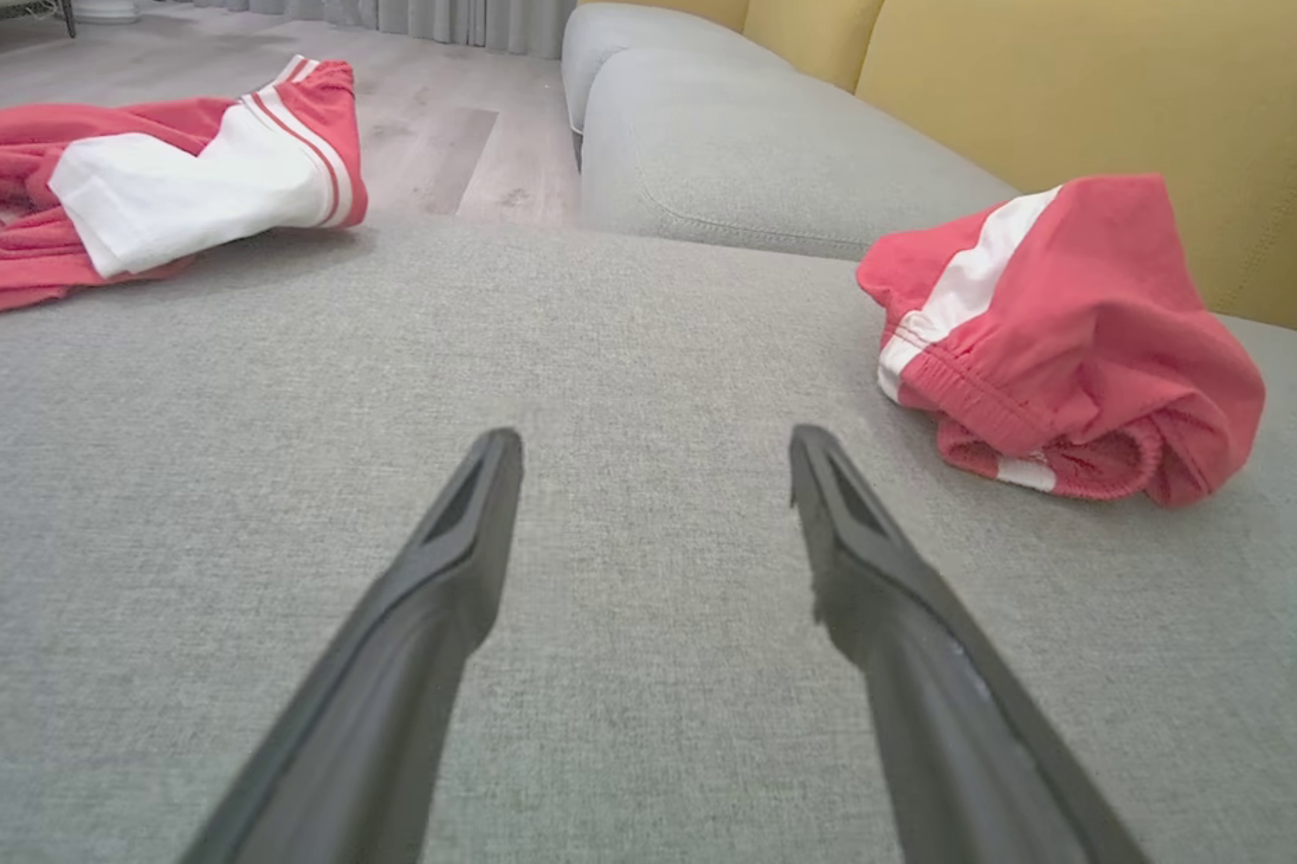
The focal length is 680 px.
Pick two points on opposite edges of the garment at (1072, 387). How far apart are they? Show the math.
Actual size ≈ 12.7 cm
Edges: (1016, 199), (1105, 497)
Apparent size = √((1105 - 1016)² + (497 - 199)²) = 311 px
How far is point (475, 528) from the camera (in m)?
0.084
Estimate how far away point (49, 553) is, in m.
0.174
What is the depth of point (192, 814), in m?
0.135
